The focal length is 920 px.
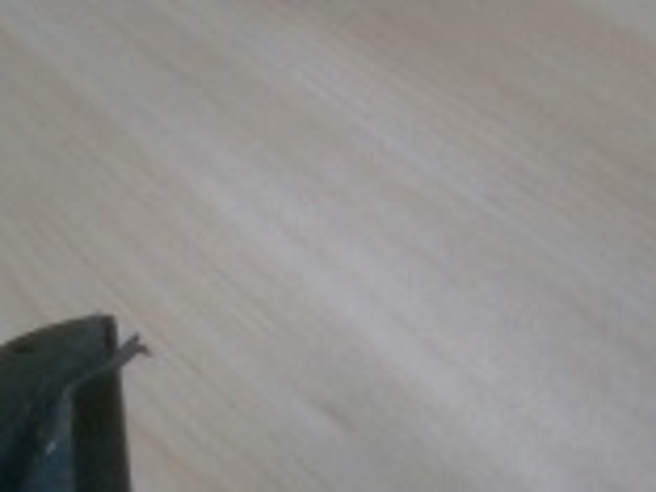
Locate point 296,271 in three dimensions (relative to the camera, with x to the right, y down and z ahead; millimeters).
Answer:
(-5, 5, 164)

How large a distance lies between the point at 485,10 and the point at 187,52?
63mm

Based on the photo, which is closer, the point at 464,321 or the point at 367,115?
the point at 464,321

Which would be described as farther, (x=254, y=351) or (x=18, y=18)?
(x=18, y=18)

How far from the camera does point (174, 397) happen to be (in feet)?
0.505

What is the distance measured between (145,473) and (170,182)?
5.9 centimetres

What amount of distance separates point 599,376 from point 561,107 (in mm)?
56

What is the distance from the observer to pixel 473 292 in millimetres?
155

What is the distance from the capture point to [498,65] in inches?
7.15

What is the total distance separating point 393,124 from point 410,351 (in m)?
0.049

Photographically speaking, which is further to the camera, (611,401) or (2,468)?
(611,401)

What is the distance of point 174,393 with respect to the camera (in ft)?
0.507

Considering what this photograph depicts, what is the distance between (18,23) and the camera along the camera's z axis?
8.39 inches

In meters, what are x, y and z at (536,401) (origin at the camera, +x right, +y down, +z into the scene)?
(0.033, 0.025, 0.142)

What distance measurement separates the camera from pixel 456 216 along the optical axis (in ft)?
0.538

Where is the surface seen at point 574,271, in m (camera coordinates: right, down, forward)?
(0.042, 0.004, 0.154)

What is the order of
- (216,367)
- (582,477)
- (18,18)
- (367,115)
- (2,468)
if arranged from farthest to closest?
(18,18)
(367,115)
(216,367)
(582,477)
(2,468)

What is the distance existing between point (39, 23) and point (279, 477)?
12.4 cm

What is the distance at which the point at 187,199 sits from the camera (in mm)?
177

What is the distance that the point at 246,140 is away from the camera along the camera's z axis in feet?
0.598

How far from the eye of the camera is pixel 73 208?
0.181 meters

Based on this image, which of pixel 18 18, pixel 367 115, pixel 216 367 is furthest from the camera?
pixel 18 18

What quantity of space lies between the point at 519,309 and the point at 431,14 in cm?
7.2
